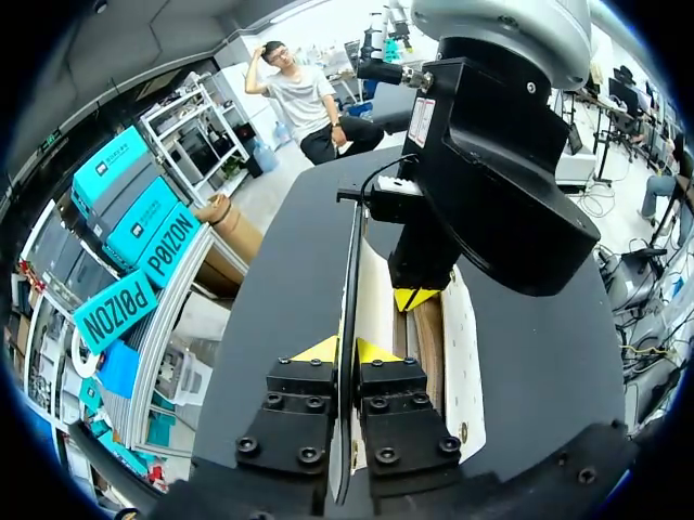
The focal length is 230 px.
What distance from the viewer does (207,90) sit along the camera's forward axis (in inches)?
94.11

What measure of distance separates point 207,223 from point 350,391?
0.997 meters

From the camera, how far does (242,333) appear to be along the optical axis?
15.16 inches

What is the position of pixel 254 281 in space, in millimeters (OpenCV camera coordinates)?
(-198, 50, 464)

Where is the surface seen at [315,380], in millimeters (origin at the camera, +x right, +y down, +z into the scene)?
(-12, 45, 75)

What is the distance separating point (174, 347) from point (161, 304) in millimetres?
465

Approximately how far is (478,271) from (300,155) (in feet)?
11.083

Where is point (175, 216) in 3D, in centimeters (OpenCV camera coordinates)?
(-70.4, -17.1, 74.0)

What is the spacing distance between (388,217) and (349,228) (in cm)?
34.5

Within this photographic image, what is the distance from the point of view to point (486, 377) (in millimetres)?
207

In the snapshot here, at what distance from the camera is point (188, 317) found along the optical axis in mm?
979

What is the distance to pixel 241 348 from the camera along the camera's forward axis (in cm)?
36.3

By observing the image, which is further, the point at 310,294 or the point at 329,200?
the point at 329,200

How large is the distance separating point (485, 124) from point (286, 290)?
1.315 ft

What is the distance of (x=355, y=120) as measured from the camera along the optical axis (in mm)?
1318

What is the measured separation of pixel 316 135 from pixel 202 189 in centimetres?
223.2

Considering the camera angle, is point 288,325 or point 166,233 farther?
point 166,233

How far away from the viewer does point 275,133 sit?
373.6 cm

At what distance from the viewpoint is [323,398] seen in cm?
7.1

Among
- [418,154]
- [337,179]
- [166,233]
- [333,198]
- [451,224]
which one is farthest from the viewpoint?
[166,233]

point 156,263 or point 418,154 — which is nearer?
point 418,154

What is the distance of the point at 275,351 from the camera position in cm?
33.6

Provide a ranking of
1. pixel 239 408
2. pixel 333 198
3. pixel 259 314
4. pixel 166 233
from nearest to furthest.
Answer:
1. pixel 239 408
2. pixel 259 314
3. pixel 333 198
4. pixel 166 233
